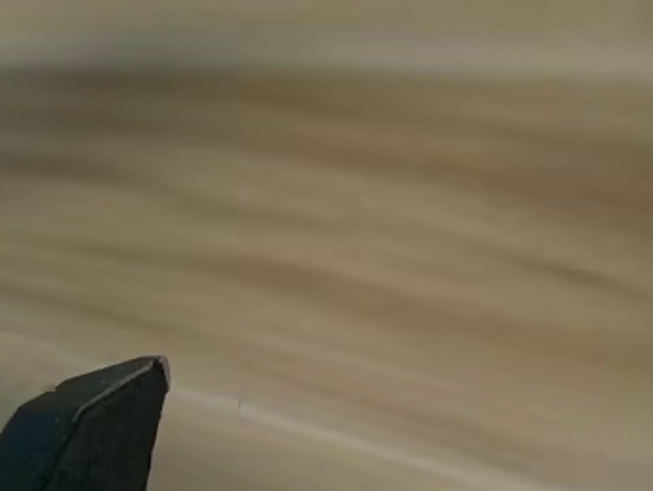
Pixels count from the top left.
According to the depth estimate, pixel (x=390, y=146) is 11 inches from the camera.
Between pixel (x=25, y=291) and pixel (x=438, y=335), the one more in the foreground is pixel (x=438, y=335).
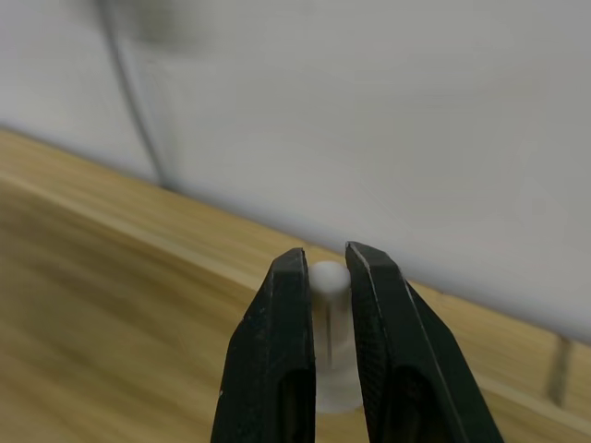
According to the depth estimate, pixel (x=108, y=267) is 10 inches from the camera.
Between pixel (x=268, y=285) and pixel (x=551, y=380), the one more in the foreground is pixel (x=268, y=285).
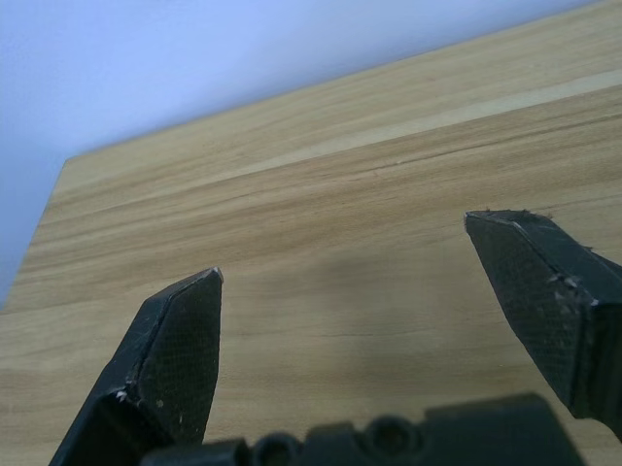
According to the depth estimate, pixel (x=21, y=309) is 7 inches from the camera.
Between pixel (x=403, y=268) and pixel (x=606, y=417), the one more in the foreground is pixel (x=606, y=417).
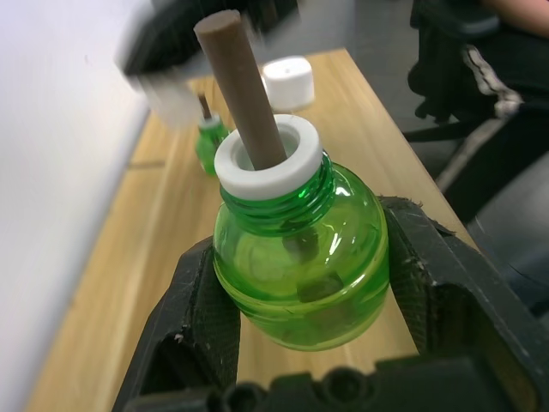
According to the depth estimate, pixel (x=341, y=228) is 3 inches from the camera.
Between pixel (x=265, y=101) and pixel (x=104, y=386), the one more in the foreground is pixel (x=265, y=101).
